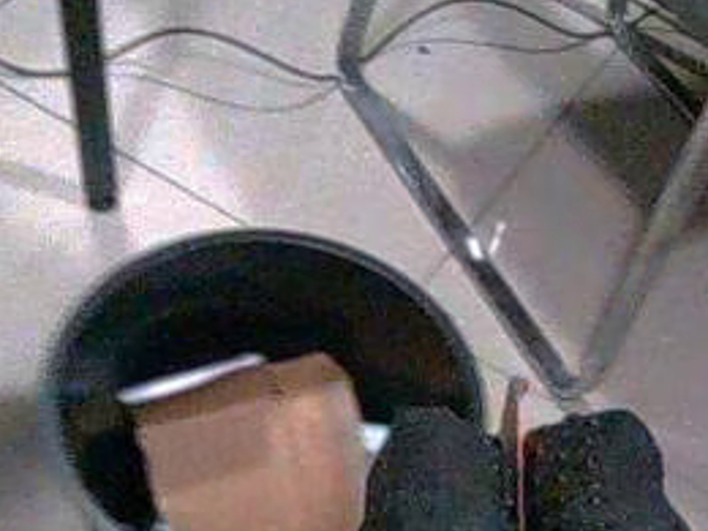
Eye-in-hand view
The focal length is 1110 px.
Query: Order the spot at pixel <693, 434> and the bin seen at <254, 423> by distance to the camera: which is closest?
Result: The bin seen at <254, 423>.
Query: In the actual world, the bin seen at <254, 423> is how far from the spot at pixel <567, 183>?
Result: 54.0 centimeters.
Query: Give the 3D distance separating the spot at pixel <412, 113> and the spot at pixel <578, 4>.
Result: 30.8 centimeters.
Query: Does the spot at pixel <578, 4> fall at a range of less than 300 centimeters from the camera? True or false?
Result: True.
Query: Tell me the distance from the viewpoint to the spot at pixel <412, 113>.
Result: 121.0 centimeters.
